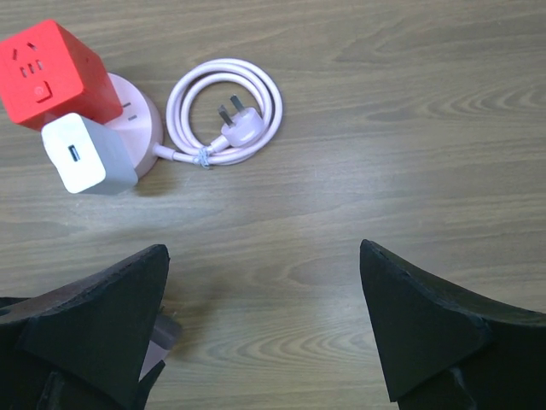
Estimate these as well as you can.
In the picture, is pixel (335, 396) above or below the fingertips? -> Pixel (335, 396) appears below the fingertips in the picture.
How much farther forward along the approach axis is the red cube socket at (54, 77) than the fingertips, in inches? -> The red cube socket at (54, 77) is 6 inches ahead.
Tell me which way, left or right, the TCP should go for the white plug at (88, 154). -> Left!
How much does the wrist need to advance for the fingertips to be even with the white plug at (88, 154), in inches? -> Roughly 4 inches ahead of the tips.
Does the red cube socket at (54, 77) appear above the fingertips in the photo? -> Yes.
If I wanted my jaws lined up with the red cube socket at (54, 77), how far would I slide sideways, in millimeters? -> Close to 150 millimeters to the left.
